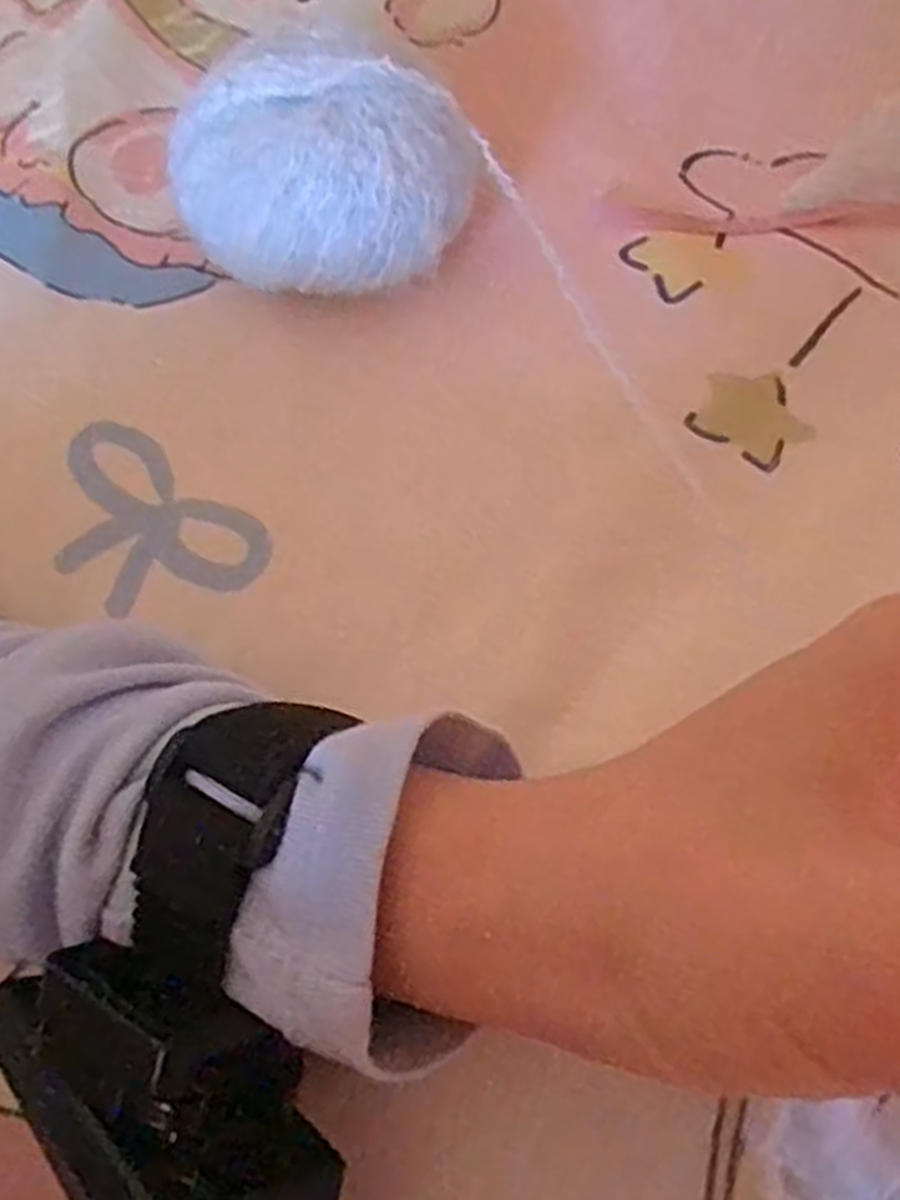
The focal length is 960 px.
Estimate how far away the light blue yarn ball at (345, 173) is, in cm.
27.1
